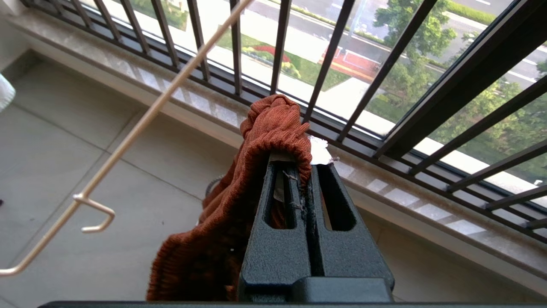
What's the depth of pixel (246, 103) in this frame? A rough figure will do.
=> 103 centimetres
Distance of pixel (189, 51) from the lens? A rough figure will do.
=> 105 centimetres
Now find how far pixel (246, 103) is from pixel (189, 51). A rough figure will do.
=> 30 centimetres
